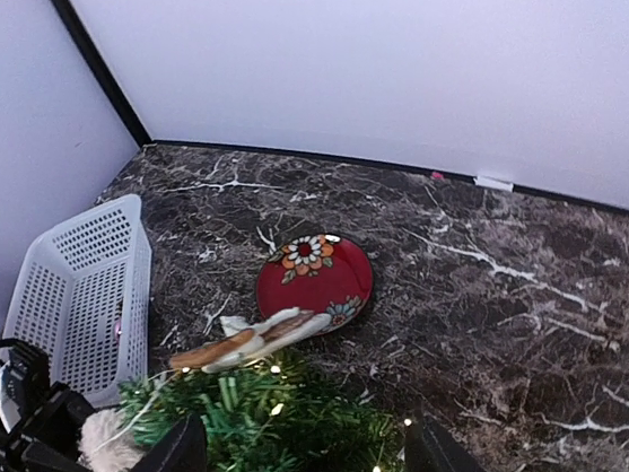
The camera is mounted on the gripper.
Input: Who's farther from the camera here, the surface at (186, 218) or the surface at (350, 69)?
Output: surface at (186, 218)
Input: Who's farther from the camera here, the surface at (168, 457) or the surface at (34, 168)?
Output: surface at (34, 168)
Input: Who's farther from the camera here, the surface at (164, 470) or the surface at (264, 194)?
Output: surface at (264, 194)
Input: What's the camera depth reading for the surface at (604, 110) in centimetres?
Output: 39.5
